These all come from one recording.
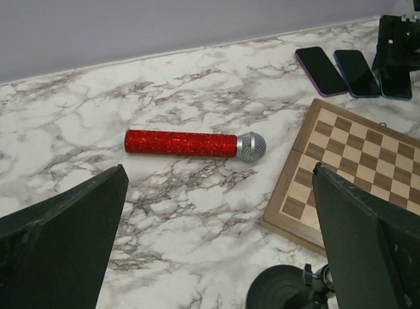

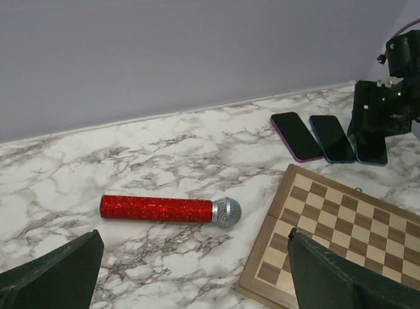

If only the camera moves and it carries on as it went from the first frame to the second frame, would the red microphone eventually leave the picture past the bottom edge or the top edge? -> the bottom edge
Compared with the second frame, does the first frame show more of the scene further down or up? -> down
